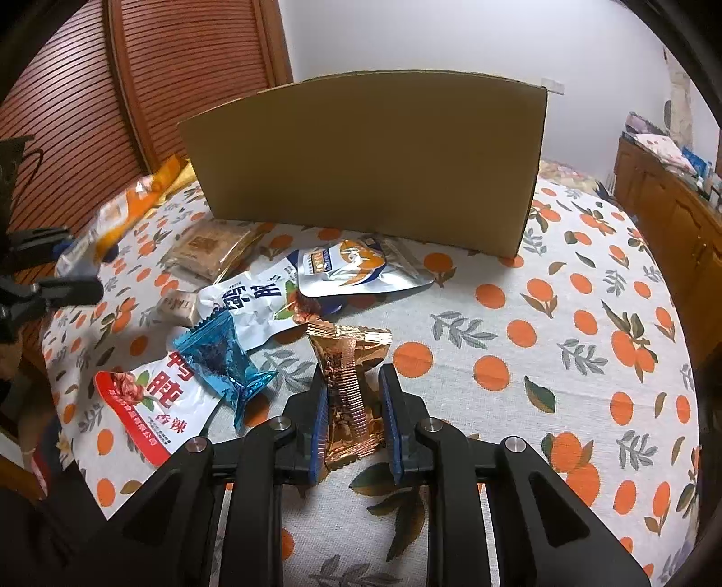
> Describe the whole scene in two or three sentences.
Black gripper jaws are at a shiny copper-coloured packet on a table with an orange-fruit and leaf pattern. Several other colourful packets lie to the left, and a big brown cardboard box stands behind them. Another black gripper at the left edge is by an orange and white packet.
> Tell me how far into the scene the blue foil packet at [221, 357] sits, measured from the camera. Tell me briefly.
13 cm, roughly.
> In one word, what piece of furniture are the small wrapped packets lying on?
Table
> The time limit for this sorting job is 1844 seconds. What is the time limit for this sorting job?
1844 seconds
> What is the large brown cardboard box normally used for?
It is normally used for packing, storing or carrying things.
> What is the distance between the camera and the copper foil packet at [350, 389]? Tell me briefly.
Roughly 11 cm from the viewpoint.
